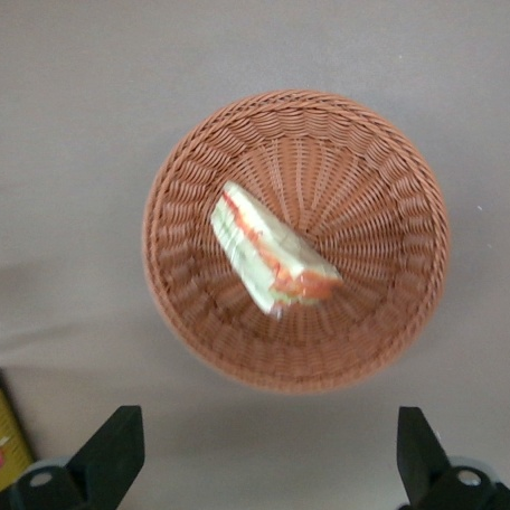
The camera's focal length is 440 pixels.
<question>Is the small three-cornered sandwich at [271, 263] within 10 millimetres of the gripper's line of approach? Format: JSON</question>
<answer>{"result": false}</answer>
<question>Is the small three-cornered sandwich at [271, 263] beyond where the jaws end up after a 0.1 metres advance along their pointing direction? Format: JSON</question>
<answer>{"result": true}</answer>
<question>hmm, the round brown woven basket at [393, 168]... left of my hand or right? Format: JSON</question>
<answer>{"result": "right"}</answer>
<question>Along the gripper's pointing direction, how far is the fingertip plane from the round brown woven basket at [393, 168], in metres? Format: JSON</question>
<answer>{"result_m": 0.273}</answer>
